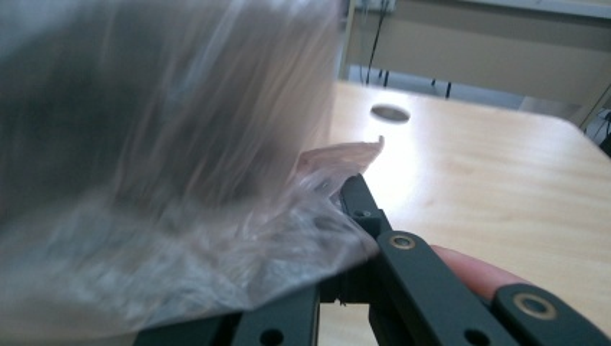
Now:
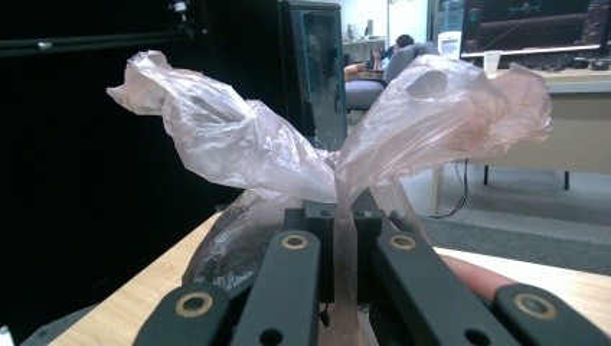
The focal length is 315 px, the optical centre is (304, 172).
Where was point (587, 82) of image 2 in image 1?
out of view
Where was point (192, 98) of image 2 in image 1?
out of view
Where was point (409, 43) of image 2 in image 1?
out of view
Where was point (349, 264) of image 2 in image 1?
moved
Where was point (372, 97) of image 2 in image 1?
out of view
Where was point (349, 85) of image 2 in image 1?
out of view
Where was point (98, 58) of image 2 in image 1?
out of view
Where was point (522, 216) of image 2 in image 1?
hidden
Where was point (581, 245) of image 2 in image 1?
hidden
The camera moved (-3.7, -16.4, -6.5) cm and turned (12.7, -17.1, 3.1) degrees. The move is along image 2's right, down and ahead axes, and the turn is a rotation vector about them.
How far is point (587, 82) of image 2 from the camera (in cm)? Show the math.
Same point in image 1: out of view, so can't triangulate
Estimated depth: about 118.9 cm
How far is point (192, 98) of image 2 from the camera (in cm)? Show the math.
Same point in image 1: out of view, so can't triangulate
Estimated depth: about 10.9 cm
